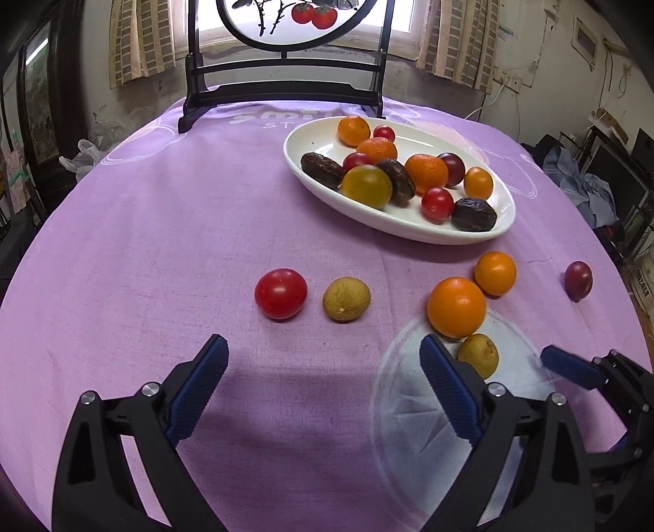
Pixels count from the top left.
Q: If a crop box centered on the orange tomato at <457, 303> were slid until it was centered on the cherry tomato at <280, 292>, would it slide right or left?
A: left
Q: If a person looks straight into the lens, is the orange tomato at <457, 303> on their right side relative to the cherry tomato at <280, 292>?
A: no
